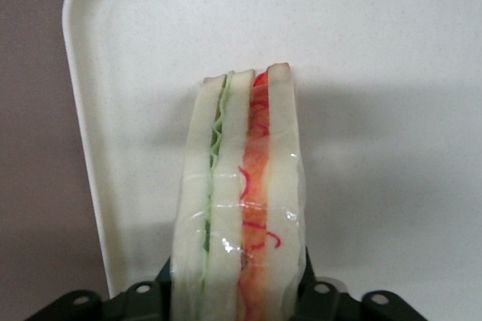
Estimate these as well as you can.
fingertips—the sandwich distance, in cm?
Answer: 5.9
